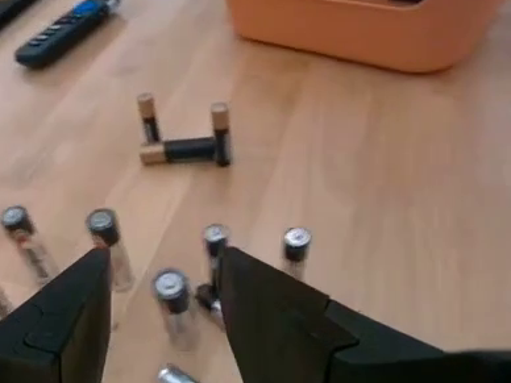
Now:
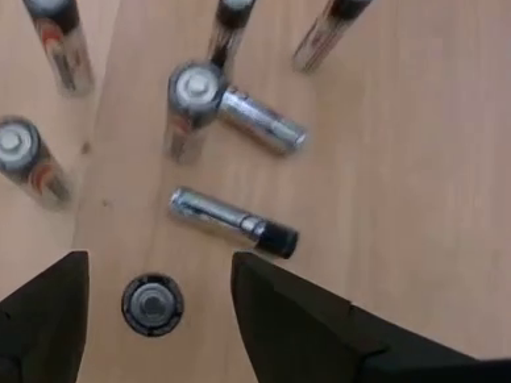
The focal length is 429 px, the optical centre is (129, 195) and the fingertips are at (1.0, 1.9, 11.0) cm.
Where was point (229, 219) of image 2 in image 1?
out of view
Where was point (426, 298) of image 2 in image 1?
out of view
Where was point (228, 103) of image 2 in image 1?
[218, 311]
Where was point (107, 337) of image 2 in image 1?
out of view
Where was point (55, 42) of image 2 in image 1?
[103, 250]
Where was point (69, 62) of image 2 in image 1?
[112, 265]
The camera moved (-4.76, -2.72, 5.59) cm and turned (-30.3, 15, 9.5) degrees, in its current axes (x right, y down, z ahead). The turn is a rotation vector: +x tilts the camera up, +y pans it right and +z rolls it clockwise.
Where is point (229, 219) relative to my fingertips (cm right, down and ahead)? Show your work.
In image 1: out of view, so can't triangulate
Depth by eye ≈ 14.2 cm
Right of the camera = (x - centre x) * depth / focal length = (229 - 129) * 14.2 / 429 = 3.3 cm
Down from the camera = (y - centre y) * depth / focal length = (219 - 195) * 14.2 / 429 = 0.8 cm
Offset = (right, down, depth) - fingertips = (3.3, 0.8, 14.2) - (1.0, 1.9, 11.0) = (2.3, -1.1, 3.2) cm
Is that point where the fingertips would close? no
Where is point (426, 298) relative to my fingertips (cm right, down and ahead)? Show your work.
In image 1: out of view, so can't triangulate
Depth by eye ≈ 14.2 cm
Right of the camera ≈ 10.0 cm
Down from the camera ≈ 3.4 cm
Offset = (right, down, depth) - fingertips = (10.0, 3.4, 14.2) - (1.0, 1.9, 11.0) = (9.0, 1.5, 3.2) cm
Is that point where the fingertips would close? no
